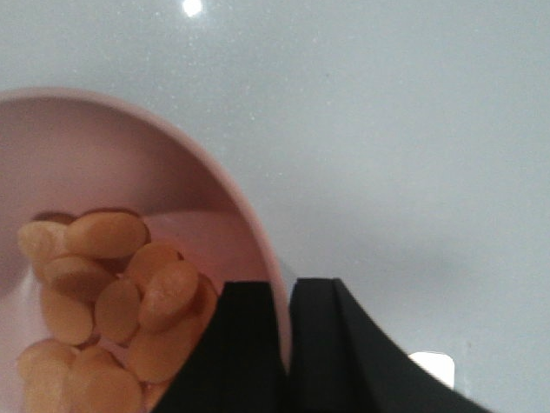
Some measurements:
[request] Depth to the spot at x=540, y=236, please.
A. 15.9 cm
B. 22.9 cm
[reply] A. 15.9 cm
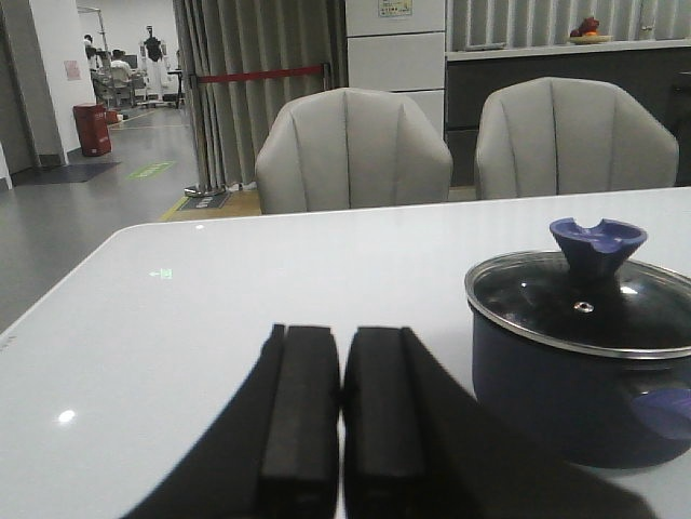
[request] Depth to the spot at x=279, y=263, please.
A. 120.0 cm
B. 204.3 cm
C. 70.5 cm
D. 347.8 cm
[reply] C. 70.5 cm
